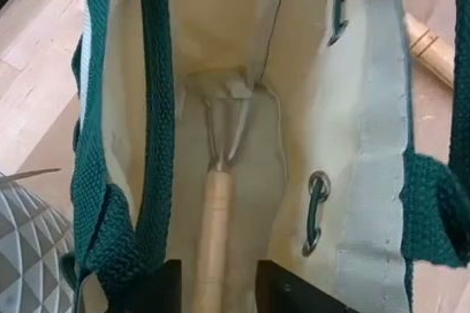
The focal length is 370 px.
The lateral offset of the bag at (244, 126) from the gripper fingertips is 2.1 centimetres to the right.
Depth-wise, along the approach, the bag lies in front of the fingers by 9.5 centimetres.
